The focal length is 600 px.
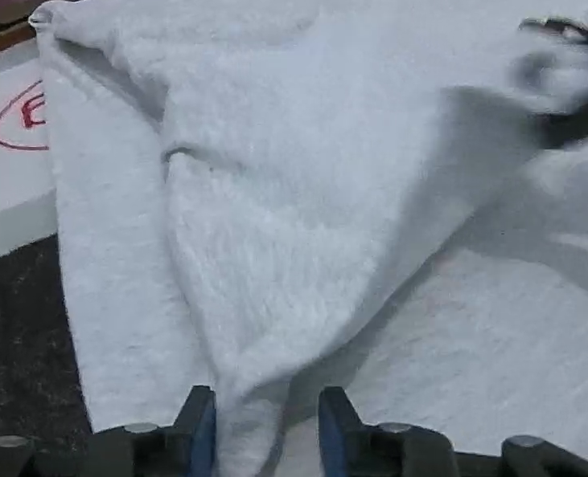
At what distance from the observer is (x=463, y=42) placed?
12.40 inches

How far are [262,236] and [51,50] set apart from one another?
18.4cm

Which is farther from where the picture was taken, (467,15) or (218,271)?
(467,15)

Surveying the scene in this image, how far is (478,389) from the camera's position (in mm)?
184

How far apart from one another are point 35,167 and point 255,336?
14.5cm

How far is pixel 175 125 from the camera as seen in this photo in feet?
0.78

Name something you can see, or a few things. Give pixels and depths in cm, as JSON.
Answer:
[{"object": "pale blue fleecy cloth", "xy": [296, 185], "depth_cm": 22.5}]

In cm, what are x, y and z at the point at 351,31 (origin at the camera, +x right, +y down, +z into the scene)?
(3.1, -11.2, 31.4)

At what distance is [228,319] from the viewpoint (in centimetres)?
18.0

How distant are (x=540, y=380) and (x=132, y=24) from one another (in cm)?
26.0

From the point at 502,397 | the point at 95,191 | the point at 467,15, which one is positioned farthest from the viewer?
the point at 467,15

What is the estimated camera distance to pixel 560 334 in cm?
19.8

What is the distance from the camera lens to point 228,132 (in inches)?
9.35

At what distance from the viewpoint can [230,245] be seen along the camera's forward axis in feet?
0.69

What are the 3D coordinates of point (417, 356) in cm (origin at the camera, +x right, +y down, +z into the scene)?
(4.0, 3.8, 19.2)

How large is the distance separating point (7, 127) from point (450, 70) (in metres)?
0.22

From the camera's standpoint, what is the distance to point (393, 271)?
0.20m

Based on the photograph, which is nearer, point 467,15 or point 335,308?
point 335,308
